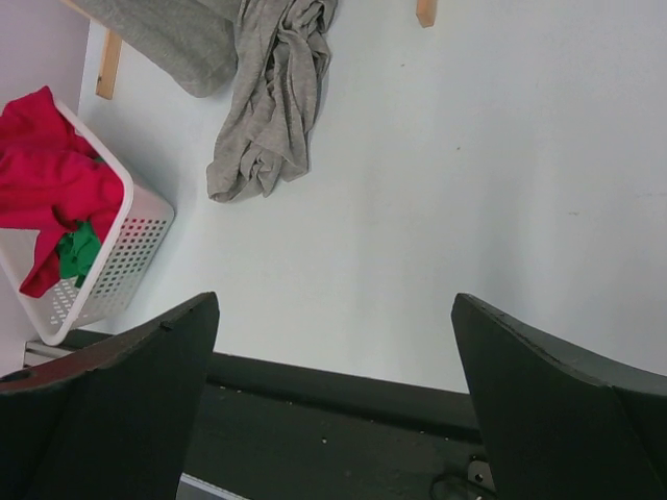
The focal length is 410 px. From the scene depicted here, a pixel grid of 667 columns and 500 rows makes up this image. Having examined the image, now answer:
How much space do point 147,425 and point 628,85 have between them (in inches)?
16.23

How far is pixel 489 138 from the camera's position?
385 mm

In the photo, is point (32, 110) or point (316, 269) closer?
point (316, 269)

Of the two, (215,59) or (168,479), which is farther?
(215,59)

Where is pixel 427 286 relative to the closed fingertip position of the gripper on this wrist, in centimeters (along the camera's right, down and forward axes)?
(8.9, 1.7, 24.9)

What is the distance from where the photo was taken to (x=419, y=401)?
39.2 cm

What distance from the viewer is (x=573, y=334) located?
1.094 feet

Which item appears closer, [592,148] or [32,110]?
[592,148]

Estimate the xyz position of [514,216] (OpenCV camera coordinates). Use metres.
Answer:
(0.159, -0.033, 0.366)

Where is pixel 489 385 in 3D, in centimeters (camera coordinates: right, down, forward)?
(4.3, 3.8, 11.4)

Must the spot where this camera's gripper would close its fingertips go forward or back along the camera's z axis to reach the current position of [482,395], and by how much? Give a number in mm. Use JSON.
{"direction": "back", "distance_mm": 29}

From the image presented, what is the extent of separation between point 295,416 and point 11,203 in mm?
519

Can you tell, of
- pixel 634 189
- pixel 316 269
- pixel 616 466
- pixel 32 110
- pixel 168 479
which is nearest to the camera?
pixel 616 466

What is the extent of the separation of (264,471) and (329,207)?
0.313m

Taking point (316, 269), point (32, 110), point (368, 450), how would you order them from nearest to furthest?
point (368, 450), point (316, 269), point (32, 110)

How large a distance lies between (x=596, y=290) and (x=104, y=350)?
0.354 metres

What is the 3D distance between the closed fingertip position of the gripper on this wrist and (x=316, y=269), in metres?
0.317

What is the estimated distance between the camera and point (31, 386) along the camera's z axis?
6.5 cm

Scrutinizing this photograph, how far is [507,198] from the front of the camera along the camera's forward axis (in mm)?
371

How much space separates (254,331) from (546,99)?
0.398 m

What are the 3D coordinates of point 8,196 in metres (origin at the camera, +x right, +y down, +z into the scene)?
(-0.480, -0.082, 0.586)

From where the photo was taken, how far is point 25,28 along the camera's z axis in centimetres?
76.4

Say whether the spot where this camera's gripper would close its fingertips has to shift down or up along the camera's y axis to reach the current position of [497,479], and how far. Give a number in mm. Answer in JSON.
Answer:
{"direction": "down", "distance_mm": 45}

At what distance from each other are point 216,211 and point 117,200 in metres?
0.132

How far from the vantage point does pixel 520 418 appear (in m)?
0.095

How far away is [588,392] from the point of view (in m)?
0.069

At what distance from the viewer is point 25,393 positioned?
0.196ft
